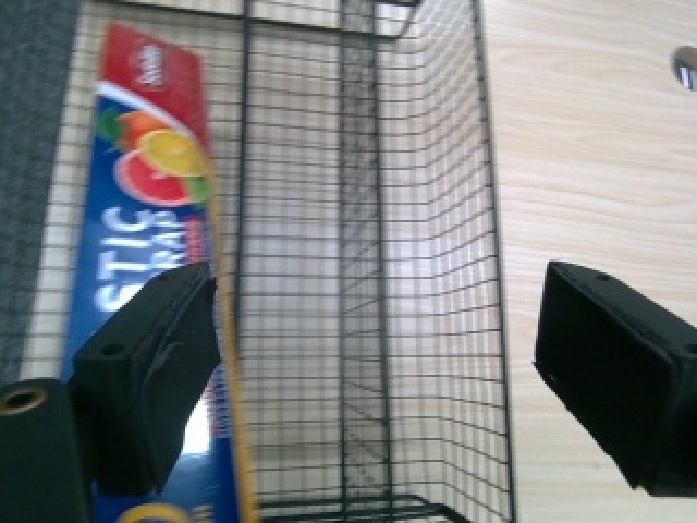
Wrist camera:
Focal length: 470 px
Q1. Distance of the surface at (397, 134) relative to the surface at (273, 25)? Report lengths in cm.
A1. 13.0

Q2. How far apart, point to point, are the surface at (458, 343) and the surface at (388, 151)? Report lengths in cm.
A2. 15.6

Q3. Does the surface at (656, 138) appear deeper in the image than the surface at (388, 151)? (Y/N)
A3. Y

